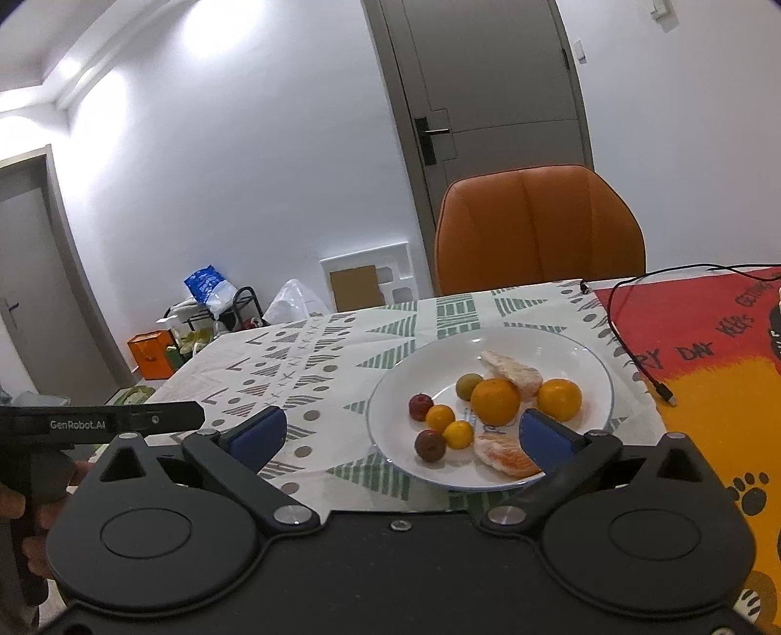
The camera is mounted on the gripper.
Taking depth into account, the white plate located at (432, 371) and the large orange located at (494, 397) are 9.2 centimeters apart.
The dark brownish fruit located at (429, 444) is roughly 2.4 centimeters across.
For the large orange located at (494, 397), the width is 3.9 centimeters.
